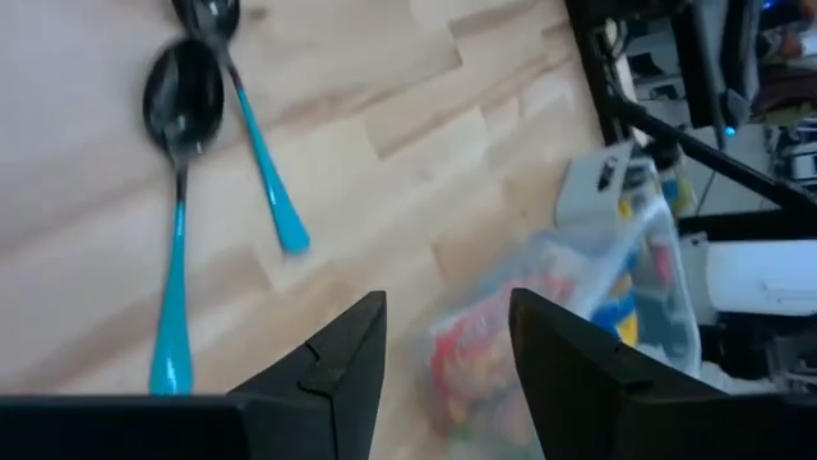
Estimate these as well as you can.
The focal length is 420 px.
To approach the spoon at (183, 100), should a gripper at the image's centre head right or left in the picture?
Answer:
left
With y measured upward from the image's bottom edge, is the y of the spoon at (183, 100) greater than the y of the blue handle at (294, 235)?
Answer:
yes
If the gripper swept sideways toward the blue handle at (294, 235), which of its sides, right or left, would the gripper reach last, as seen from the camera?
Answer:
left
